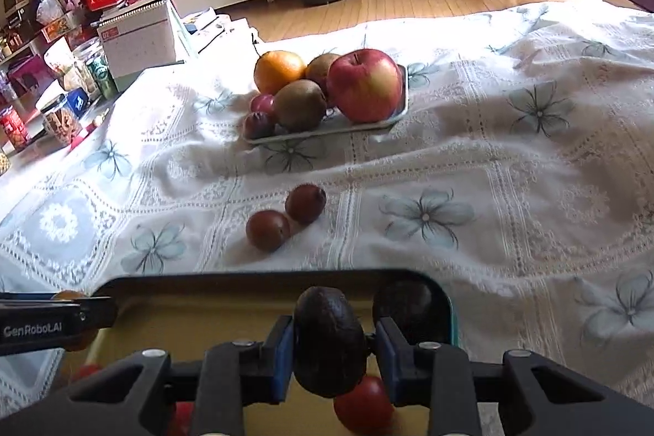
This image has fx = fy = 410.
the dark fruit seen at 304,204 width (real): 3.3 centimeters
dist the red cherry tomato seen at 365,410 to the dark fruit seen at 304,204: 19.3 centimeters
